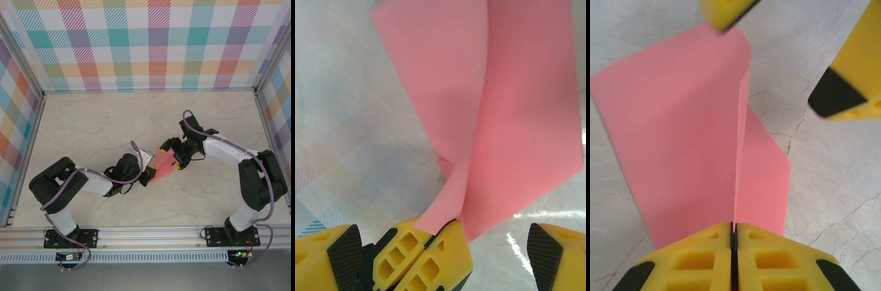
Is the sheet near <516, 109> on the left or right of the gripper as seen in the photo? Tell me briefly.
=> Right, no doubt.
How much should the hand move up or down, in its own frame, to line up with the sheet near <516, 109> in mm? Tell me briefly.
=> About 35 mm up.
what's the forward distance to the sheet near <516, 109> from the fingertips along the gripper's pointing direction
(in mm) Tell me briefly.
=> 51 mm in the pointing direction.
